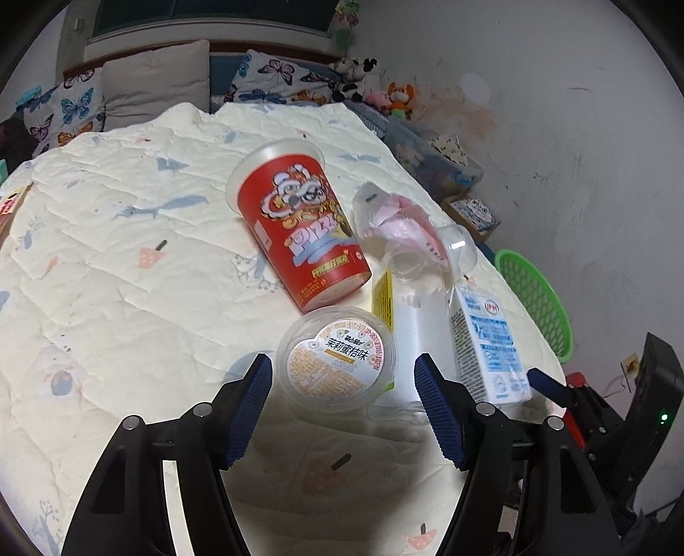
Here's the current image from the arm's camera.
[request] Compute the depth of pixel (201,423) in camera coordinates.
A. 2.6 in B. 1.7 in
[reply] A.
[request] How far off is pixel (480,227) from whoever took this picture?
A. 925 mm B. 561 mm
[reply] A.
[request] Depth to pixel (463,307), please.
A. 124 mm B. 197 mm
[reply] B.
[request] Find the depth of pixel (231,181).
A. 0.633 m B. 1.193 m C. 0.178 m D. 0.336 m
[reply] C.
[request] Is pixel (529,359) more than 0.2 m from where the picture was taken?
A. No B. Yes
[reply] B.
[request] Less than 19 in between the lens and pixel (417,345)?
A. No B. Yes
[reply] B.
